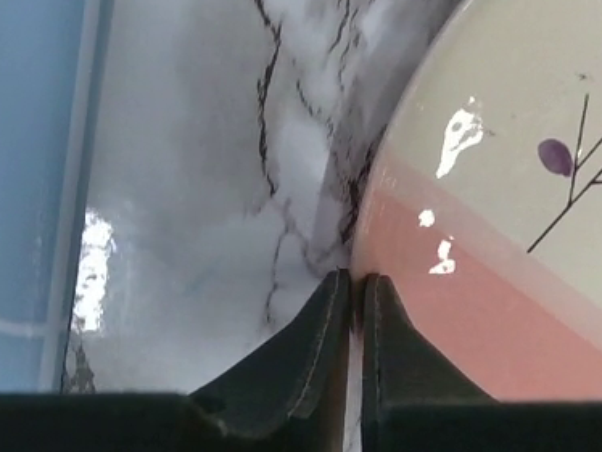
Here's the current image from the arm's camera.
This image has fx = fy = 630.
What's the length of the vector from the spot at pixel [153, 325] to the spot at pixel [335, 92], in centimeters?
Answer: 6.9 cm.
distance from camera to the spot at pixel [364, 105], in centimeters?
Answer: 14.1 cm.
How far off is the spot at pixel [26, 20] from whoever took this picture, in centimeters?
Answer: 11.9 cm.
The spot at pixel [97, 182] to the spot at pixel [364, 105], how far, in centimeters?
Answer: 5.9 cm.
How much more distant than the spot at pixel [127, 29] is the spot at pixel [153, 325], in centimeters?
Answer: 2.9 cm.
